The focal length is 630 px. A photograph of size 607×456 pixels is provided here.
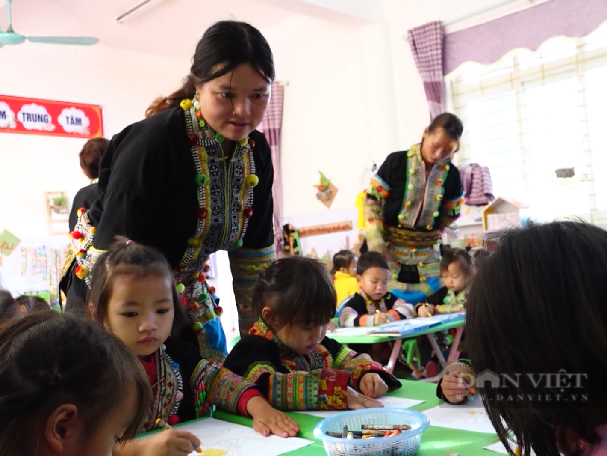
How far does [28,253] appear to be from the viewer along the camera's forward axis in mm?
5832

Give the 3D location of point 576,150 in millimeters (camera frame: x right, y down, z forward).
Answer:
(2004, -566, 4546)

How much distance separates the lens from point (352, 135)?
237 inches

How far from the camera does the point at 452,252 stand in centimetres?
386

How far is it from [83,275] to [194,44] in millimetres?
5689

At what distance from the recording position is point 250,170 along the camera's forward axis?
1.73m

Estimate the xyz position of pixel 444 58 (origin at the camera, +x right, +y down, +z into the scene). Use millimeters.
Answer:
(1178, -1408, 5223)

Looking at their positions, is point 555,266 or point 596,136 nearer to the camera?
point 555,266

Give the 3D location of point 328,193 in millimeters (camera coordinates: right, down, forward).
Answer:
(248, -337, 6246)

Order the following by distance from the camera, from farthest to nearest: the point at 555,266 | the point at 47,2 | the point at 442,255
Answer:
the point at 47,2, the point at 442,255, the point at 555,266

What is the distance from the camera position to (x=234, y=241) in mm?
1769

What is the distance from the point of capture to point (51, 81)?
20.2 ft

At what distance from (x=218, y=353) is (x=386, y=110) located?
13.4 ft

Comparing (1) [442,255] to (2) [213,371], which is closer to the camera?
(2) [213,371]

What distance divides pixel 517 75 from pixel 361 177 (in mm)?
1707

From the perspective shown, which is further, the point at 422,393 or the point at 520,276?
the point at 422,393

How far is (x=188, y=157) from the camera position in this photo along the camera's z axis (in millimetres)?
1609

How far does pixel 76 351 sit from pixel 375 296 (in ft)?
9.36

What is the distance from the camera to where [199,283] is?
1797mm

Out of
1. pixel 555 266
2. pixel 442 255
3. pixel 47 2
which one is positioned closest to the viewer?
pixel 555 266

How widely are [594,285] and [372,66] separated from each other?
5198 millimetres

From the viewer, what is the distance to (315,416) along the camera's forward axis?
1384 mm

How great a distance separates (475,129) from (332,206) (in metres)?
1.67
